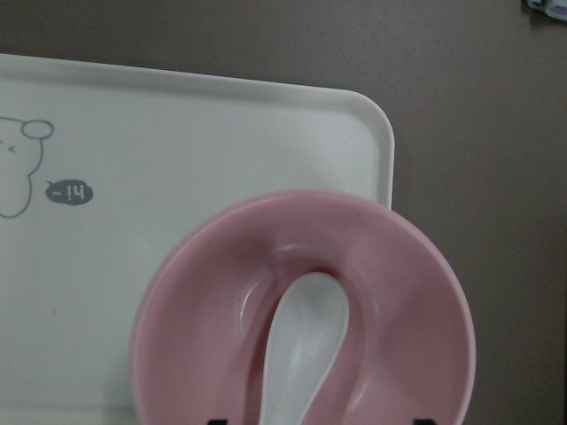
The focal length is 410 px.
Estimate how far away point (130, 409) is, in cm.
24.7
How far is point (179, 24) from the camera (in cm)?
27.1
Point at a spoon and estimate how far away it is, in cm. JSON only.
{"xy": [307, 329], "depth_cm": 22.2}
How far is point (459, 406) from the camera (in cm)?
16.4
